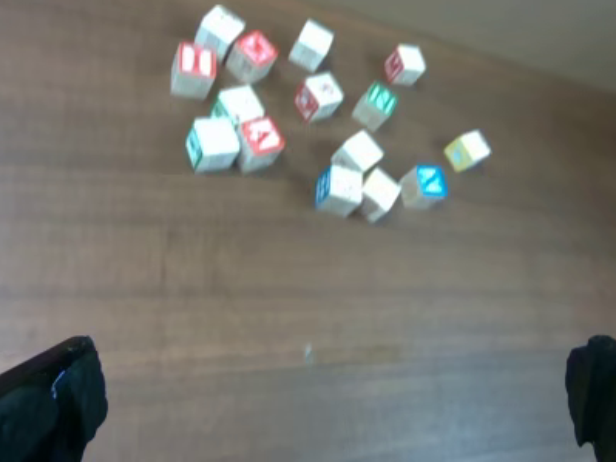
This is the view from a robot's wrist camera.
Q1. Left or right: which way must the jaws travel to line up with the pale cube located at (309, 51)? Answer in a sentence.
A1. The lateral correction needed for the pale cube located at (309, 51) is to the left.

Q2. Tell me the gap between the fingertips and the red-A cube located at (252, 59). Report lengths in metres. Answer in a sentence.
A2. Right now, the red-A cube located at (252, 59) is 0.38 m from the gripper tips.

Q3. What's the straight-line gap from fingertip to the baseball cube located at (210, 142)? Report lengths in metres. Answer in a sentence.
A3. The distance separating the baseball cube located at (210, 142) from the fingertips is 0.31 m.

Q4. What advance is still needed to bring the fingertips level with the pale cube located at (309, 51)? Report lengths in metres. Answer in a sentence.
A4. Projected onto the approach axis, the distance from the fingertips to the pale cube located at (309, 51) comes to 0.43 m.

